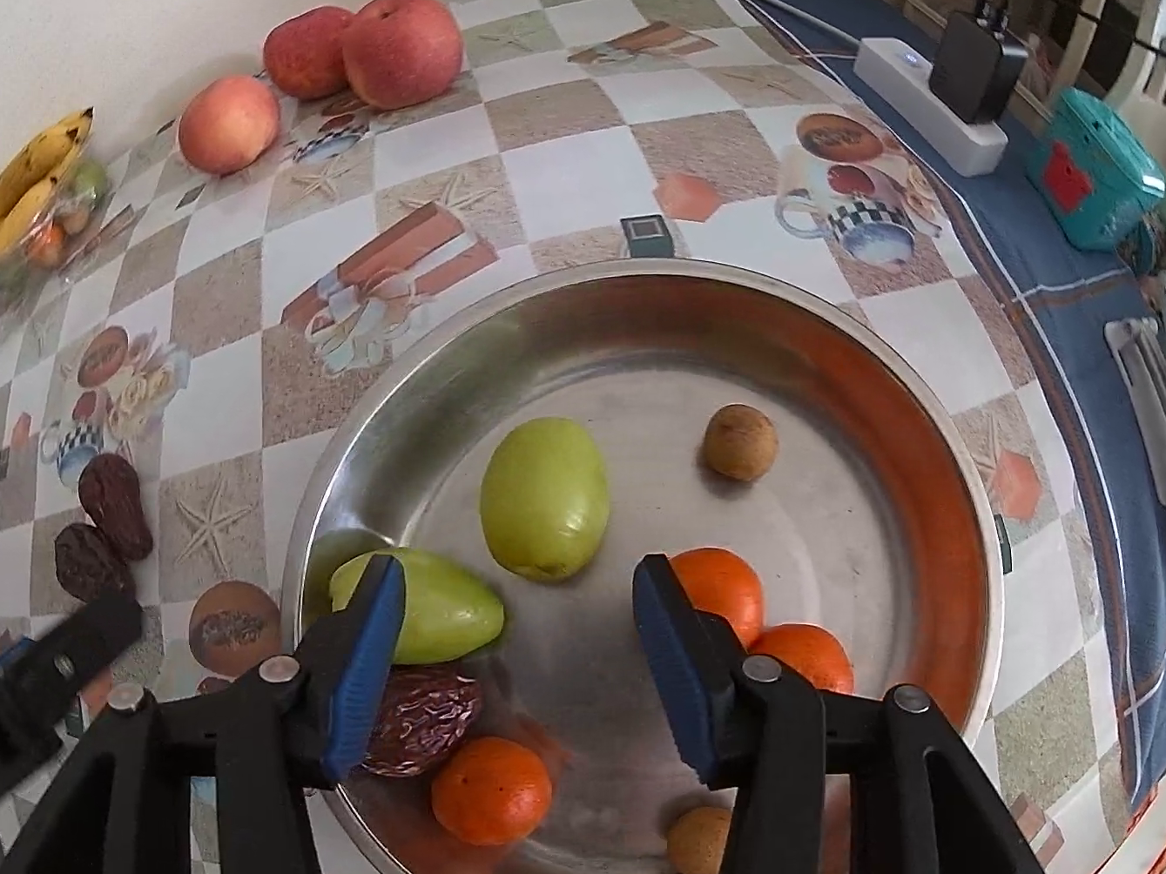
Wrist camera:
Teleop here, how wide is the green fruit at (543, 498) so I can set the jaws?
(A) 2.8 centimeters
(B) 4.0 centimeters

(B)

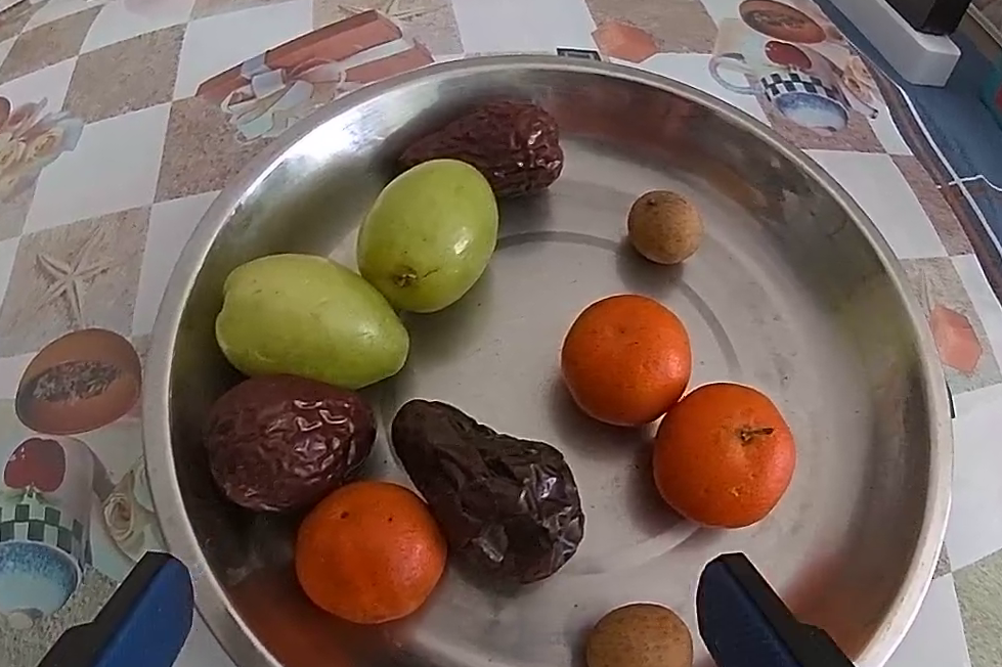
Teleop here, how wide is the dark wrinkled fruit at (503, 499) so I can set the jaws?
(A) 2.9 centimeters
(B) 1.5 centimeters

(A)

